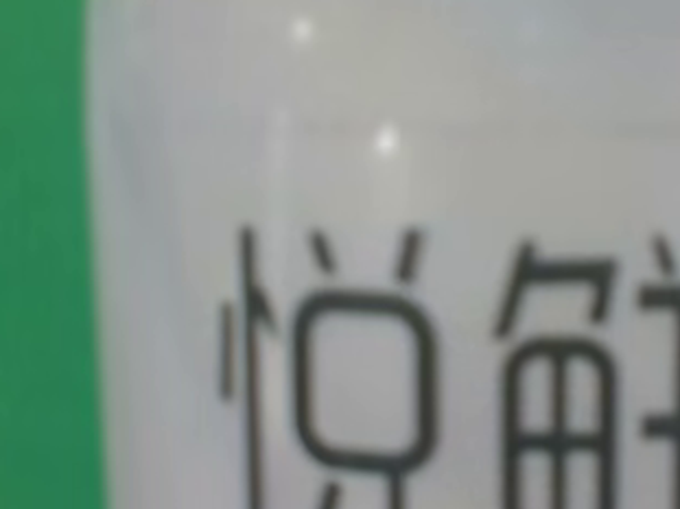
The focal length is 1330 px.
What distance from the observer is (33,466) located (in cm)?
31.6

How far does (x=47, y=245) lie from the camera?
32.6 centimetres

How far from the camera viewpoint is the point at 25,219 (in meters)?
0.328

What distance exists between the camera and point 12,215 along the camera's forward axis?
1.078ft
